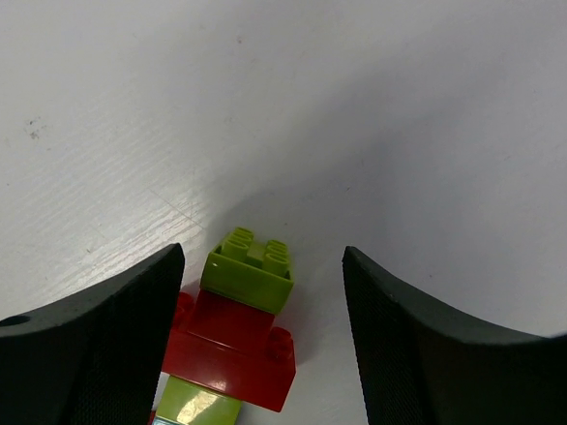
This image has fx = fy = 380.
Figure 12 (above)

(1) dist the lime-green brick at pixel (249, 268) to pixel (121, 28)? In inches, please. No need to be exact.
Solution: 5
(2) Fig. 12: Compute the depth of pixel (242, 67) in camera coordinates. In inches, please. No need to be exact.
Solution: 7
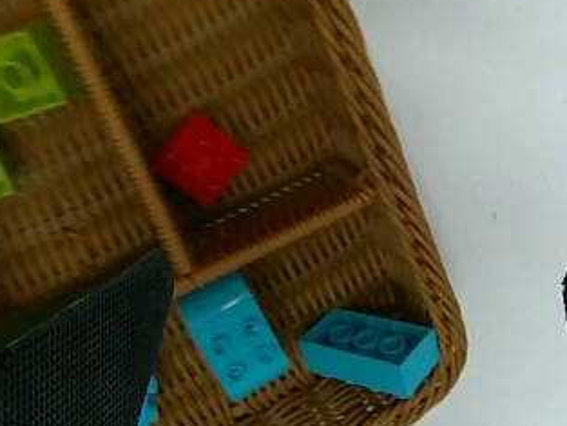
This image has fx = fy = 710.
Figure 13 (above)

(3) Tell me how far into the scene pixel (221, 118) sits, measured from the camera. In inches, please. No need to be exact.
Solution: 14
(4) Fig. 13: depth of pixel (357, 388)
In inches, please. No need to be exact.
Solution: 15
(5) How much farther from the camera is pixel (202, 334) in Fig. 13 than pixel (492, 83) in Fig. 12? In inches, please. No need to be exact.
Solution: 7
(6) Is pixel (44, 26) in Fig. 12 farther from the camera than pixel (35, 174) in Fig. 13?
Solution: no
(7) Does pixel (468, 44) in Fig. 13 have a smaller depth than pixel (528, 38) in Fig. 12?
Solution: no
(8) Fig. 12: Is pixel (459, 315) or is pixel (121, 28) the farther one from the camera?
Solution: pixel (121, 28)
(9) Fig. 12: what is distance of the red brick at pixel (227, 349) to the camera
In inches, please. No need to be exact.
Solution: 6
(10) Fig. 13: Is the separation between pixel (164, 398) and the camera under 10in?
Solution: no
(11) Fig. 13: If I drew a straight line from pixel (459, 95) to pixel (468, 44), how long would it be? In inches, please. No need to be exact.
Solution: 1
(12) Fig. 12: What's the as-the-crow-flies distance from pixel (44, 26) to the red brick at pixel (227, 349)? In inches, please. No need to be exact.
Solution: 6
